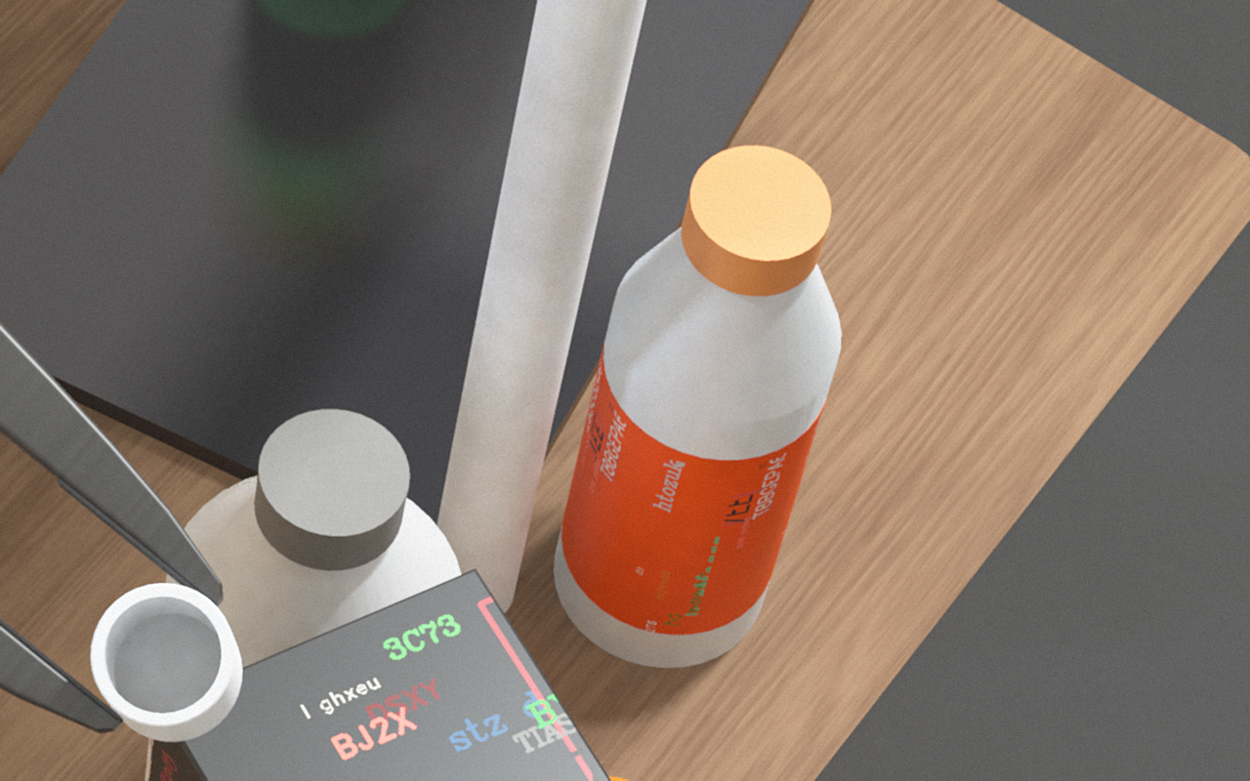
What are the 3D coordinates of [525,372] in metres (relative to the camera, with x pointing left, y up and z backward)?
(0.021, 0.004, -0.974)

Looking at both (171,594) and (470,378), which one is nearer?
(171,594)

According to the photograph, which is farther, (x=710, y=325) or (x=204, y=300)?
(x=204, y=300)

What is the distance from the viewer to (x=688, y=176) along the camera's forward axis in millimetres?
1135

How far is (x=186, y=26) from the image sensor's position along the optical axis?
1.14 metres

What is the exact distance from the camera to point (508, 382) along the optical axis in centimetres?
97.7

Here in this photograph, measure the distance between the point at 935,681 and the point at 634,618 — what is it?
7.7cm

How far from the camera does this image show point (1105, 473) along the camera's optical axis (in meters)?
1.11

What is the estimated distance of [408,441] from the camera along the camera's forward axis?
1.08 meters

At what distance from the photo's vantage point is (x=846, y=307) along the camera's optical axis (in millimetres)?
1127

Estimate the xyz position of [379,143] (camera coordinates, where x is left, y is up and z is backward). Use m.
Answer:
(0.061, 0.062, -1.127)

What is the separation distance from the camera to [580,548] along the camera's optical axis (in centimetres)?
104.2

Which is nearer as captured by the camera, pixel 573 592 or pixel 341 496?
pixel 341 496

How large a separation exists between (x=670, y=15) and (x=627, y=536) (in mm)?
192

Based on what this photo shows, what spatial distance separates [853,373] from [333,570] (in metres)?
0.25

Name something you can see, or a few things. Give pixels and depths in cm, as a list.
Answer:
- cap (166, 662): 72.3 cm

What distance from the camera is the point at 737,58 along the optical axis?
1158 mm

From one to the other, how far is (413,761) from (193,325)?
292 mm
